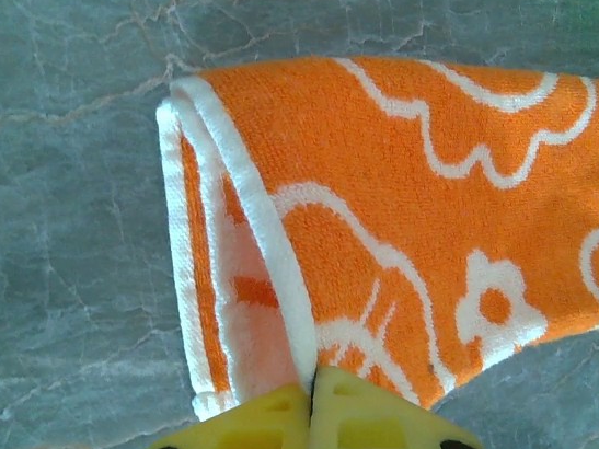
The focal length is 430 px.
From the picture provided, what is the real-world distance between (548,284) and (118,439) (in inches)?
7.00

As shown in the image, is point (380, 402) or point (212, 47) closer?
point (380, 402)

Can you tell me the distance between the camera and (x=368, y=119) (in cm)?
14.2

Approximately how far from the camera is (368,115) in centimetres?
14.2

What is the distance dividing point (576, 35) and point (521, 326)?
160 mm

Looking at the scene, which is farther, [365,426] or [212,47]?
[212,47]

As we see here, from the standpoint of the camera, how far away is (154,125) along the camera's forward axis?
141 mm

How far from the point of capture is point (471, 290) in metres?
0.161

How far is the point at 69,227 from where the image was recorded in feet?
0.439

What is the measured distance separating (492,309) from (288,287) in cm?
10.5

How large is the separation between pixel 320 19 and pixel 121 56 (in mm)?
72

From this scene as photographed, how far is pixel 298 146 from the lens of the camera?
125 millimetres

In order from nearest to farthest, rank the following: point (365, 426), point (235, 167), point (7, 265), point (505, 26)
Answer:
1. point (365, 426)
2. point (235, 167)
3. point (7, 265)
4. point (505, 26)

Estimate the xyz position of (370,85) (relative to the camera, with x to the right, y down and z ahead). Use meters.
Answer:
(0.024, -0.046, 0.142)

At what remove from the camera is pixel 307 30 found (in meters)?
0.159

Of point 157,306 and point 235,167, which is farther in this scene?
point 157,306

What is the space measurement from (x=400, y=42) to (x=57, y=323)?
0.537 ft

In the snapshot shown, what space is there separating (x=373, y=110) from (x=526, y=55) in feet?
0.384

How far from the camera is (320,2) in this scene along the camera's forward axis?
16.0 cm

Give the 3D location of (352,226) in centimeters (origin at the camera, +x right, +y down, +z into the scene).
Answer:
(1.6, 0.1, 13.2)

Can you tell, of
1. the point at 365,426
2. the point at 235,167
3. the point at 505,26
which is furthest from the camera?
the point at 505,26

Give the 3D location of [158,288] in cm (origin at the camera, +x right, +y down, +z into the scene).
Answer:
(-4.8, 2.2, 14.7)

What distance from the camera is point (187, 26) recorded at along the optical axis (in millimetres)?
142
